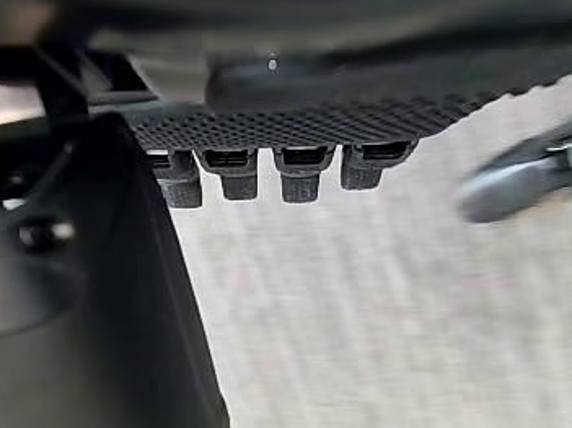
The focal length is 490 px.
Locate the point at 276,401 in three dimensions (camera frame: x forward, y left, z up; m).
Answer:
(0.794, 0.015, -0.317)

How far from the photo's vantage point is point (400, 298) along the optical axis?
2.270 ft

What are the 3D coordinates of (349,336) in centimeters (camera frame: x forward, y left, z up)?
(72.7, -9.7, -18.5)

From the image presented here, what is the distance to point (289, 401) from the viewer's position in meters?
0.786

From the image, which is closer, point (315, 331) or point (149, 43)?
point (149, 43)

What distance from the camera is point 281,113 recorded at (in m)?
0.080

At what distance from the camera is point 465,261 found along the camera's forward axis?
0.657 m

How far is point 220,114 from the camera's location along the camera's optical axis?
0.078 m

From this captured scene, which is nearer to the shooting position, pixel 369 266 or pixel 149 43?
pixel 149 43

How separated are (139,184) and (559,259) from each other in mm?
672

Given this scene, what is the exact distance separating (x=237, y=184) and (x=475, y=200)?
537 millimetres

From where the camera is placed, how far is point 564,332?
64.4cm

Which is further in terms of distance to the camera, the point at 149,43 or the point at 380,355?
the point at 380,355

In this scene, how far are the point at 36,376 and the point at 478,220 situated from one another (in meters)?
0.640

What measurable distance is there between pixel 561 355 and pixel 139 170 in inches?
28.76

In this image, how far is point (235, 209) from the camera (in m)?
0.726

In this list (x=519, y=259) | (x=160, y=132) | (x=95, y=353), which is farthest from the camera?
(x=519, y=259)

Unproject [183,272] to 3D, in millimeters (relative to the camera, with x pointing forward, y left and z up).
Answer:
(75, 16, -9)

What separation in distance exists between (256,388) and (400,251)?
13.40 inches

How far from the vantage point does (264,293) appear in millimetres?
748

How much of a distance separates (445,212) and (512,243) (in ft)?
0.300

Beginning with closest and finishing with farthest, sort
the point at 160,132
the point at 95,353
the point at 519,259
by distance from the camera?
the point at 95,353
the point at 160,132
the point at 519,259

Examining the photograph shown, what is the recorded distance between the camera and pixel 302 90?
6.4 centimetres
